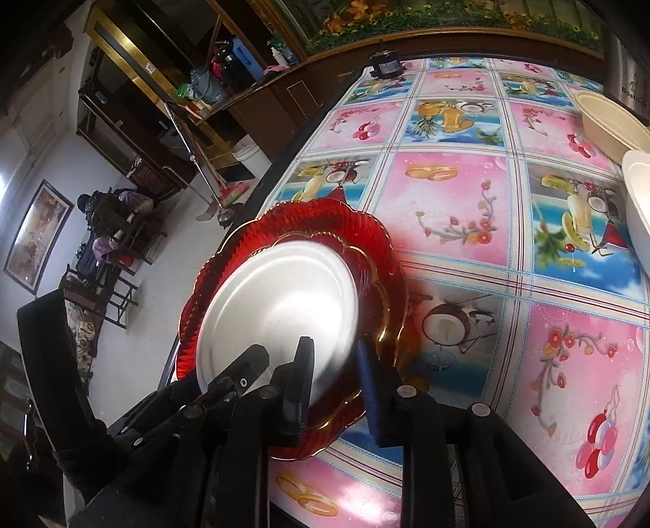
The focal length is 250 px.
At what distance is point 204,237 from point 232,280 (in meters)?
2.032

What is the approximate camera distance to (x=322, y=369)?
4.88 inches

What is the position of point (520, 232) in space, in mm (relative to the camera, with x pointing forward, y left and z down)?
(152, -147, -37)

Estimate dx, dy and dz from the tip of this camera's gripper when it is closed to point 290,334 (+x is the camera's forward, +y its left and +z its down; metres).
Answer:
(0.052, 0.032, 0.004)

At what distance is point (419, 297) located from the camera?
0.170m

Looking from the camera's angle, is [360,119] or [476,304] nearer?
[476,304]

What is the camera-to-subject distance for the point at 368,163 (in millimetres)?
260

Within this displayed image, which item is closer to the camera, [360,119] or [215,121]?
[360,119]

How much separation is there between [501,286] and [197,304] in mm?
255

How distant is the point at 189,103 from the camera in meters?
1.281

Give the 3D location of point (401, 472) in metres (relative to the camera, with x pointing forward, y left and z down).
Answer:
(0.116, -0.043, 0.119)

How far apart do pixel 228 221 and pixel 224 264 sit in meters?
1.775

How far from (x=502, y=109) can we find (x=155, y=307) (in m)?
2.548

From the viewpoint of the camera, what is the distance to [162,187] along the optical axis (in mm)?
2991

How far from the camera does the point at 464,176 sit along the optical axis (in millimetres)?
197

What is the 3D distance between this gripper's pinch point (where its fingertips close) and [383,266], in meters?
0.059

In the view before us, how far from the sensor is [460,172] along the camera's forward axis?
20.1 centimetres

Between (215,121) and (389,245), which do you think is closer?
(389,245)

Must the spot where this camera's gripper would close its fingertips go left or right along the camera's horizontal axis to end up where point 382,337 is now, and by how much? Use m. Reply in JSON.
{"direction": "right", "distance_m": 0.027}

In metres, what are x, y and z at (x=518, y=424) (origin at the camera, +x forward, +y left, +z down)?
(0.100, -0.113, 0.088)

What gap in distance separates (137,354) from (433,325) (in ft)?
8.398

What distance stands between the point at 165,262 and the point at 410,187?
104.06 inches

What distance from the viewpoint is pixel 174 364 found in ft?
0.809

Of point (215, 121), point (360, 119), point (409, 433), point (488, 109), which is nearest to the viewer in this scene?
point (409, 433)

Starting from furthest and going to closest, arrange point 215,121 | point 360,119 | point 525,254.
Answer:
1. point 215,121
2. point 360,119
3. point 525,254

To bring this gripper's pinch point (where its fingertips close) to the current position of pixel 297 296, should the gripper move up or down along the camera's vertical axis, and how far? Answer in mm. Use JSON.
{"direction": "up", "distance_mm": 24}

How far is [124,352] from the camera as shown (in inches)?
75.09
